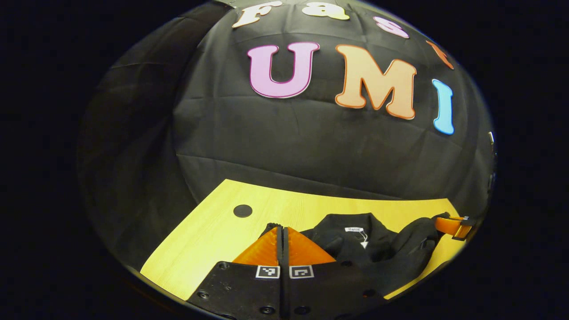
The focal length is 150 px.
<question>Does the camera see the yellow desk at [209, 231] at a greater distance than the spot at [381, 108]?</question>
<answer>Nope.</answer>
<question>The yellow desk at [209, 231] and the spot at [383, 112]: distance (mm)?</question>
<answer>648 mm.</answer>
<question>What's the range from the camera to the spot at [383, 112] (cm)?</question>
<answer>37.7 cm.</answer>
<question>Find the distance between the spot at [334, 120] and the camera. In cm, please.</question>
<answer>44.4 cm.</answer>
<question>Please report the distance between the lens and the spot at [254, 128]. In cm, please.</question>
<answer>53.4 cm.</answer>
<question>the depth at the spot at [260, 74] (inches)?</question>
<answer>17.7 in.</answer>
